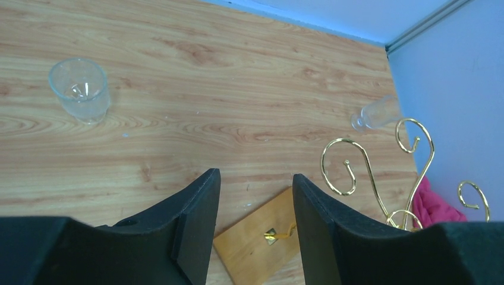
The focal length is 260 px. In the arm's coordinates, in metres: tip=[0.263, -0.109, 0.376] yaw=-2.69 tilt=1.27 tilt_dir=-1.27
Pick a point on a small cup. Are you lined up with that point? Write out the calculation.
Small cup: at (78, 78)
Going straight down, the gripper lands at: (172, 218)
Gap right in the picture ~ -0.174 m
Gap up in the picture ~ 0.189 m
Picture right, in the arm's axes = (cos(yaw), sin(yaw)) = (cos(-2.69), sin(-2.69)) = (-0.900, -0.436)
Picture up, in the arm's axes = (-sin(yaw), cos(yaw)) = (0.436, -0.900)
Move = gap right * picture right + gap up * picture up = -0.174 * (-0.900, -0.436) + 0.189 * (0.436, -0.900) = (0.239, -0.094) m
Target = tip + move = (0.263, -0.109) + (0.239, -0.094) = (0.502, -0.203) m
Length of the move = sqrt(0.239**2 + (-0.094)**2) = 0.257 m
Lined up (within 0.02 m)? 0.257 >= 0.02, so no
